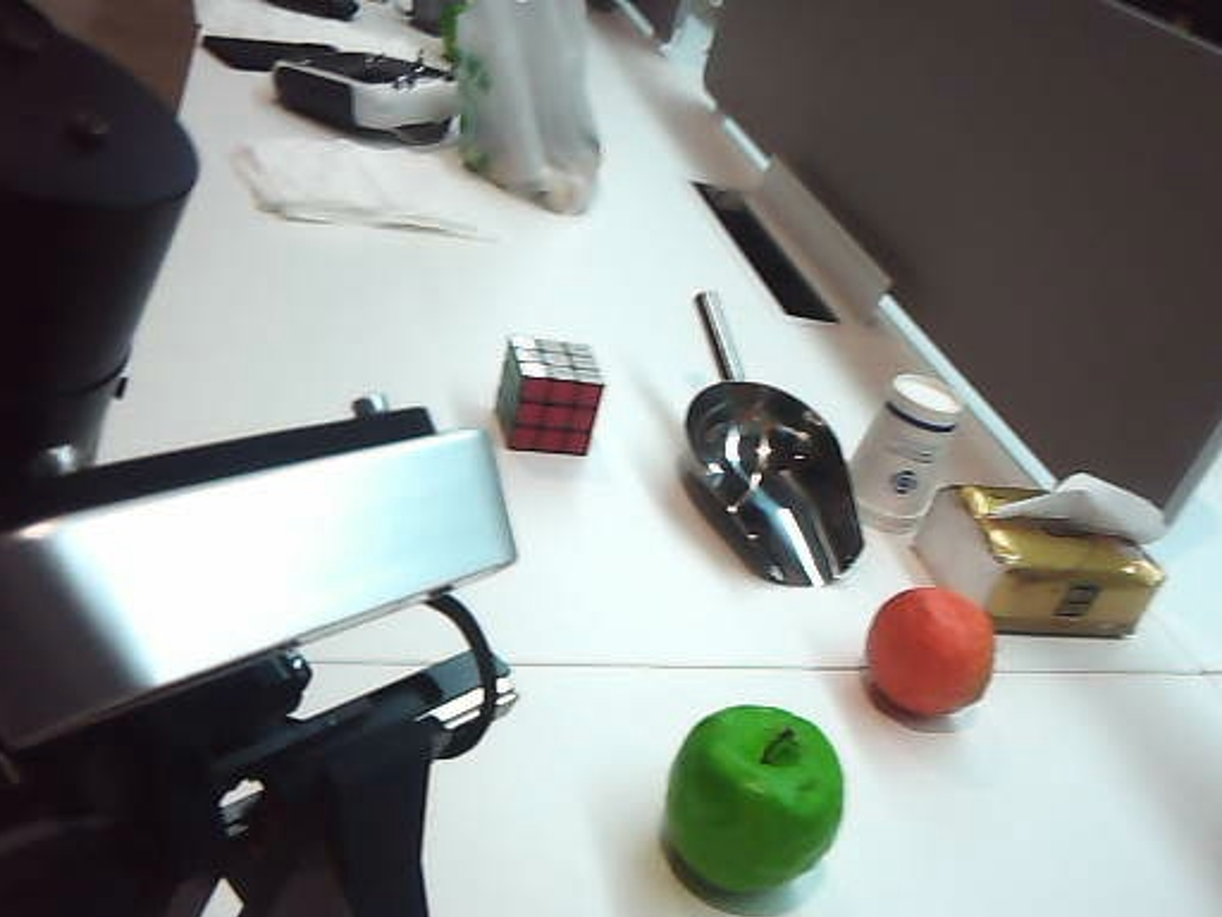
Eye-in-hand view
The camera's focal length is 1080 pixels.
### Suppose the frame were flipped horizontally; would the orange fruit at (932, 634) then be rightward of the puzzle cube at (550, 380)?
no

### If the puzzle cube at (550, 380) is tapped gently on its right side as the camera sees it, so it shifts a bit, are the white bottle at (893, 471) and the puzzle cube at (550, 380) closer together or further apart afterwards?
further apart

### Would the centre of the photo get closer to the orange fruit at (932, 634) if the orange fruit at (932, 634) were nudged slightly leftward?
yes

